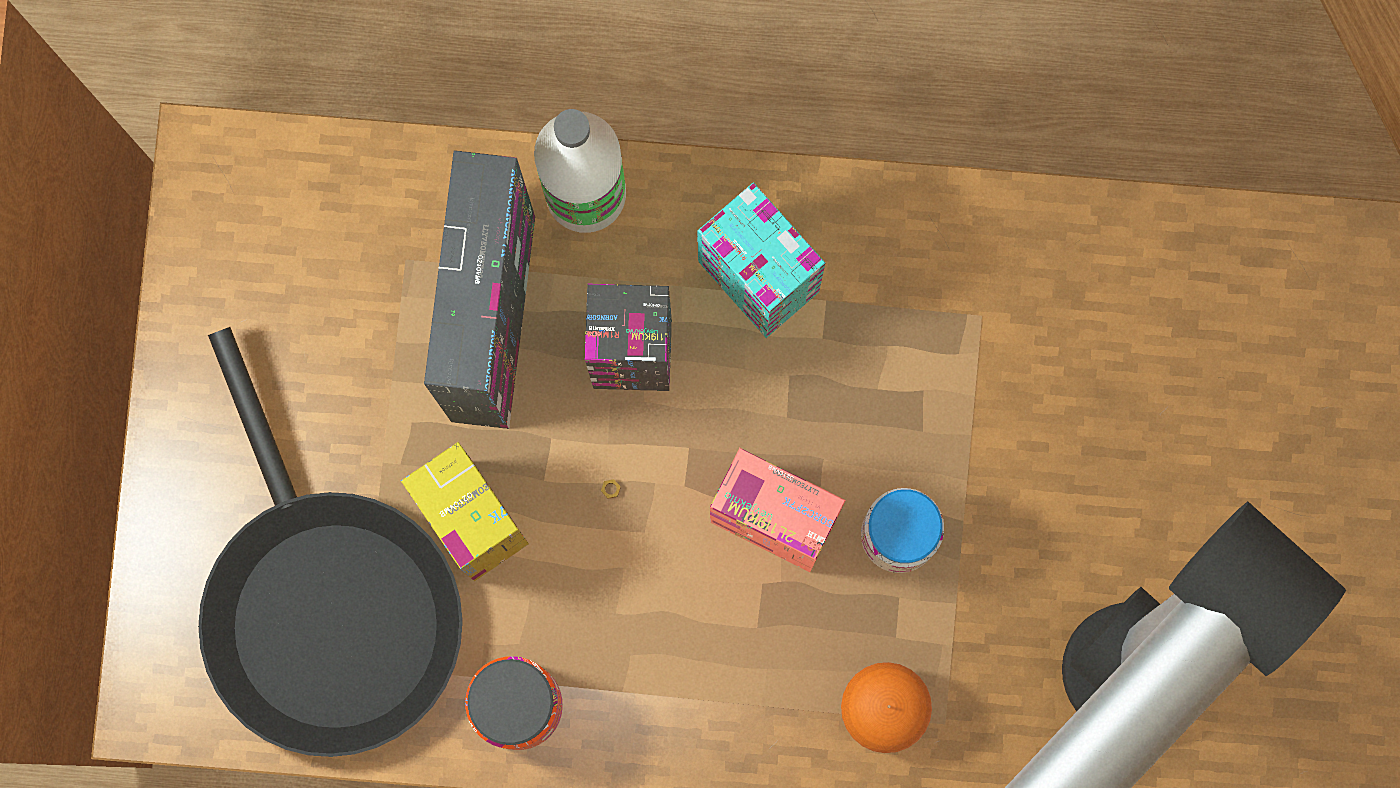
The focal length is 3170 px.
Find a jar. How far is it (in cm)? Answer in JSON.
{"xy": [513, 703], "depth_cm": 279.1}
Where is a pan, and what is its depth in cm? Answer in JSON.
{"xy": [324, 608], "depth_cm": 292.2}
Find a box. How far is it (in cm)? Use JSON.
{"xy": [760, 260], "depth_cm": 279.2}
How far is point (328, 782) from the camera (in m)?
3.64
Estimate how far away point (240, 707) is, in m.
2.88
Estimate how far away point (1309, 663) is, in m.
2.92
